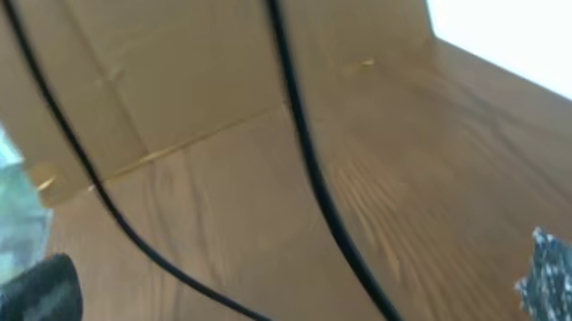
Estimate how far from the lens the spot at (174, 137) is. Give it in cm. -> approx. 98.8 centimeters
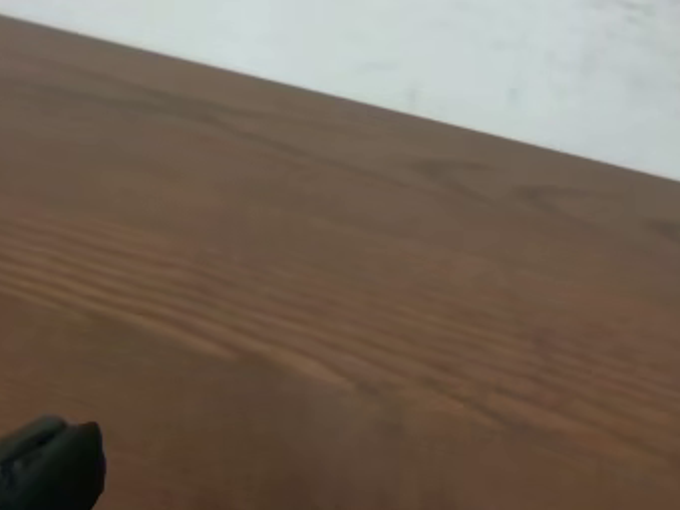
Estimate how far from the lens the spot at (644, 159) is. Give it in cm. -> approx. 57.5 centimeters
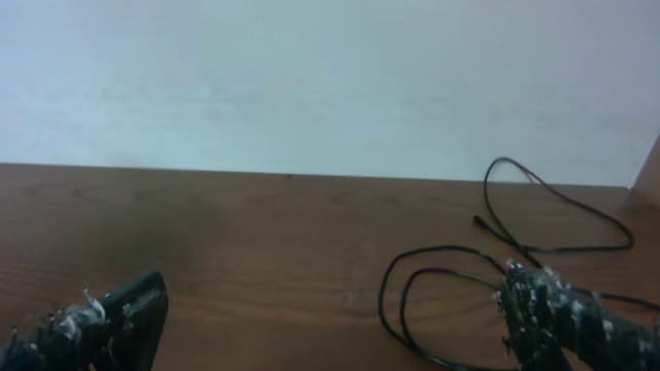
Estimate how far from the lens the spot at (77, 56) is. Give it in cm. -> approx. 56.9 centimeters
